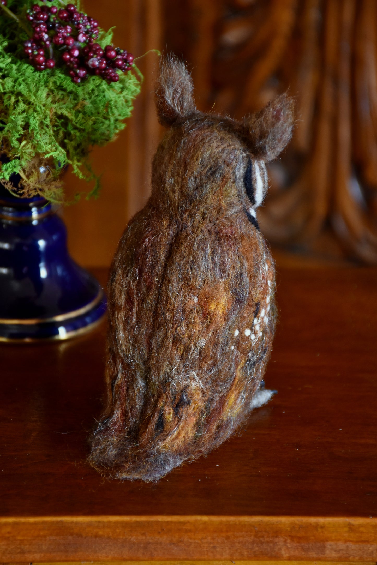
Operator: Which is the closer of the two, the owl figurine or pixel [31, 65]?
Robot: owl figurine
Operator: So how much further back is pixel [28, 359] than pixel [337, 460], then (millimetres)? Number only.
Robot: 72
Operator: Tell me the distance from the viewpoint to pixel [31, 149]. In millimetres, please. Number only.
Robot: 417
